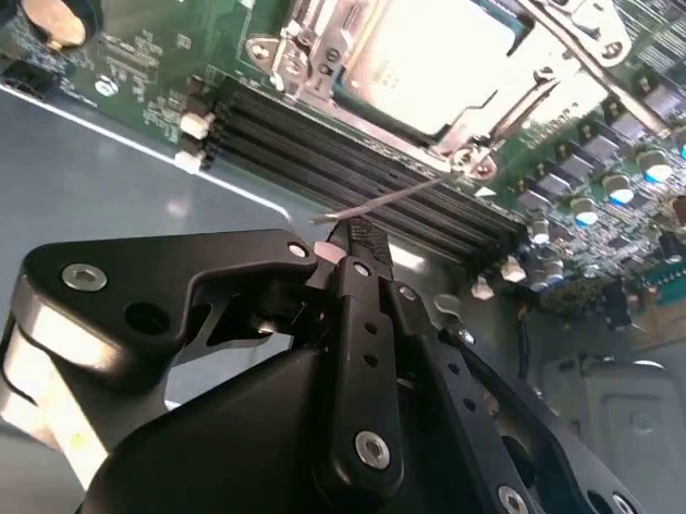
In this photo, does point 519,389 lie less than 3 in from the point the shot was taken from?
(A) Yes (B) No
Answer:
(B)
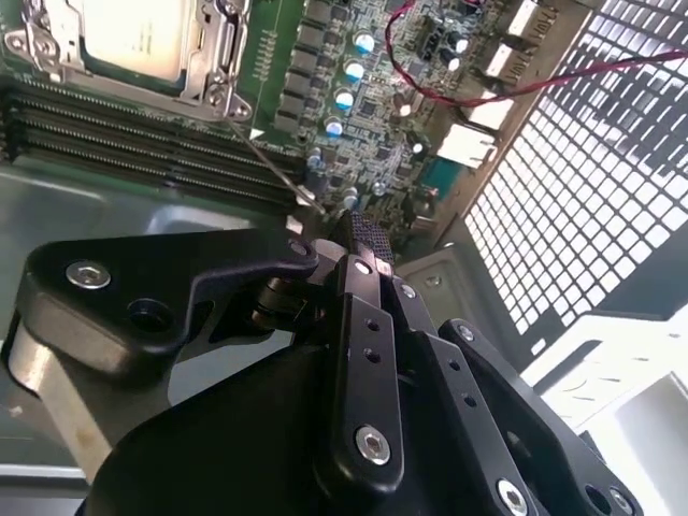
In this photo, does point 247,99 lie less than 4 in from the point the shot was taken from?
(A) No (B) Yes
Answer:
(A)
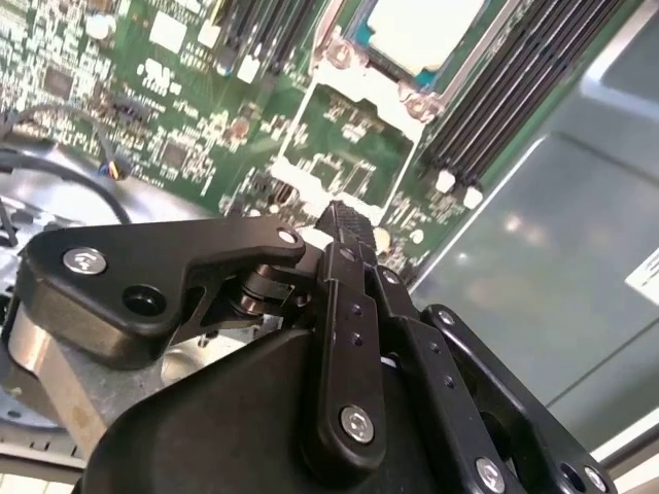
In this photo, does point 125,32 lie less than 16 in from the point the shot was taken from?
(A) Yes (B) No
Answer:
(A)
